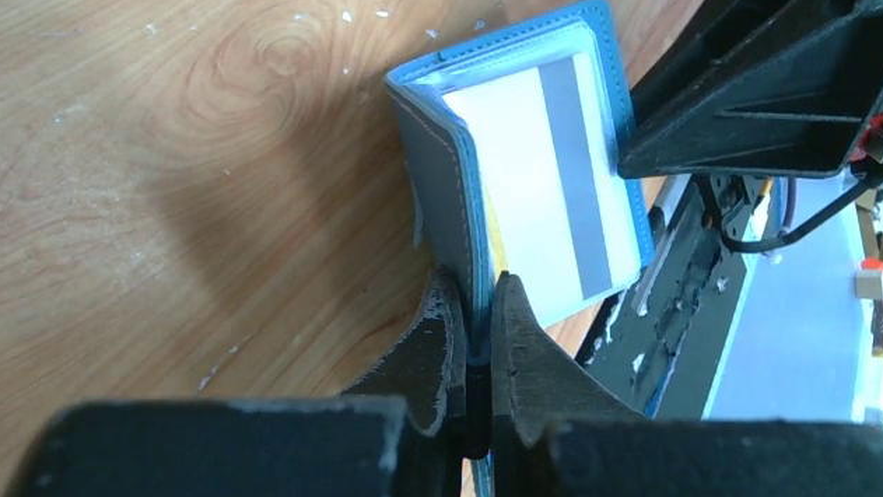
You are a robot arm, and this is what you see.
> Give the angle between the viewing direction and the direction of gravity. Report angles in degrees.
45
